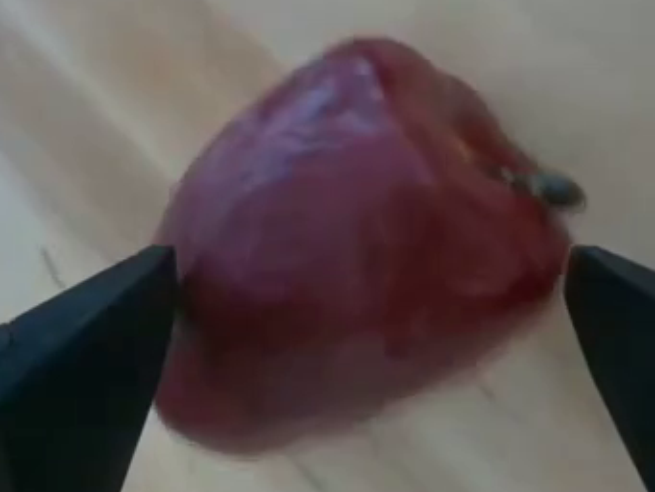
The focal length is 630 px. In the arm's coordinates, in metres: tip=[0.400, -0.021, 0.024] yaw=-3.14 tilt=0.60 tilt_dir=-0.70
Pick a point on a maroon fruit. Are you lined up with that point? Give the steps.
Maroon fruit: pixel (362, 237)
Where the gripper would land if it went straight down: (384, 274)
Offset right in the picture: about 0.001 m
Offset up in the picture: about 0.008 m
Picture right, in the arm's axes = (cos(yaw), sin(yaw)) = (cos(-3.14), sin(-3.14)) = (-1.000, -0.002)
Picture up, in the arm's axes = (-sin(yaw), cos(yaw)) = (0.002, -1.000)
Move = offset right * picture right + offset up * picture up = 0.001 * (-1.000, -0.002) + 0.008 * (0.002, -1.000) = (-0.001, -0.008) m
Goal = tip + move = (0.400, -0.021) + (-0.001, -0.008) = (0.399, -0.029) m
Length of the move = sqrt((-0.001)^2 + (-0.008)^2) = 0.008 m
Lined up (within 0.02 m)? 0.008 < 0.02, so yes
